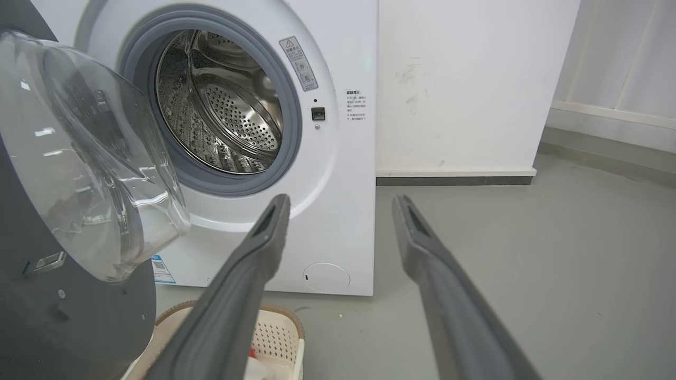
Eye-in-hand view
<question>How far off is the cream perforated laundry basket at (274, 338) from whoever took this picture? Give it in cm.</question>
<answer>52.7</answer>
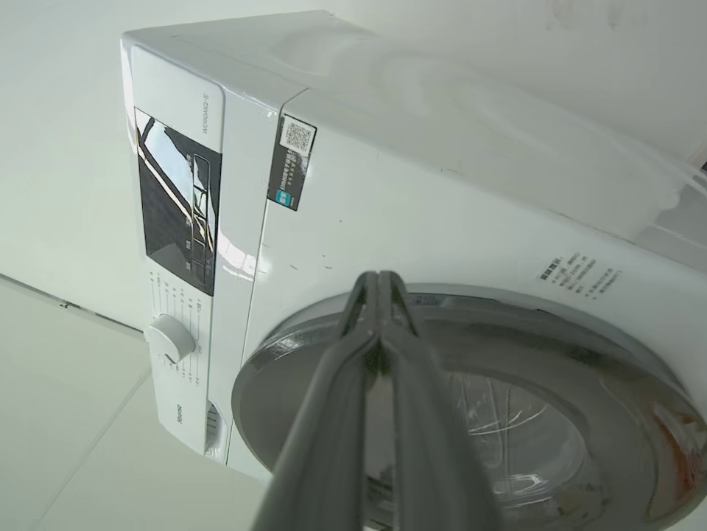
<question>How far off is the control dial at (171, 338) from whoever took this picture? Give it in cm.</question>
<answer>40.6</answer>
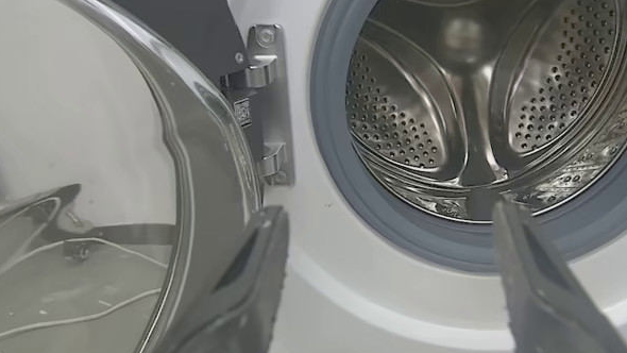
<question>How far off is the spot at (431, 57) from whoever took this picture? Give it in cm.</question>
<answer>78.2</answer>
